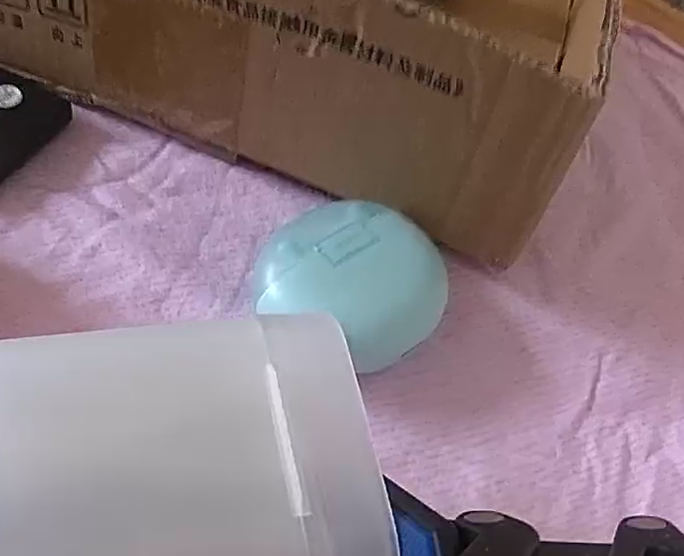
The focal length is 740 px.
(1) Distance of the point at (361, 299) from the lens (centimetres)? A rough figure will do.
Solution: The point at (361, 299) sits about 20 centimetres away.
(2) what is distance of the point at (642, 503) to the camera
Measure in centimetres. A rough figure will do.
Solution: Maybe 21 centimetres.
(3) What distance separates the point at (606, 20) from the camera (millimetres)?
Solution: 216 millimetres, roughly.
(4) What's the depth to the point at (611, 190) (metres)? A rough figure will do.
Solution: It's 0.29 metres away.
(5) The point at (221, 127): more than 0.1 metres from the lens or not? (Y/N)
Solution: Y
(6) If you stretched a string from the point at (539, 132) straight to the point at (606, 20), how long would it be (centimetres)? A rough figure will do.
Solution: Roughly 6 centimetres in a straight line.
